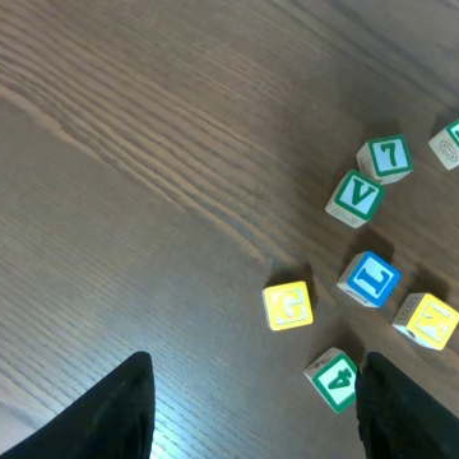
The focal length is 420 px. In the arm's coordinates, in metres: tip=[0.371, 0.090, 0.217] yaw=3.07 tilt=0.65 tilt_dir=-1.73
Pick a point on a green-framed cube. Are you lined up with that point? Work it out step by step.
Green-framed cube: pixel (333, 380)
Spot straight below the gripper: (231, 330)
Error right in the image ≈ 0.069 m
Error up in the image ≈ -0.032 m
Image right, in the arm's axes = (cos(yaw), sin(yaw)) = (cos(3.07), sin(3.07)) = (-0.997, 0.072)
Image up, in the arm's axes = (-sin(yaw), cos(yaw)) = (-0.072, -0.997)
Move = error right × image right + error up × image up = 0.069 × (-0.997, 0.072) + (-0.032) × (-0.072, -0.997) = (-0.066, 0.037) m
Target = tip + move = (0.371, 0.090) + (-0.066, 0.037) = (0.305, 0.127) m
Length of the move = √((-0.066)² + 0.037²) = 0.076 m
Lined up (within 0.02 m)? 0.076 ≥ 0.02, so no
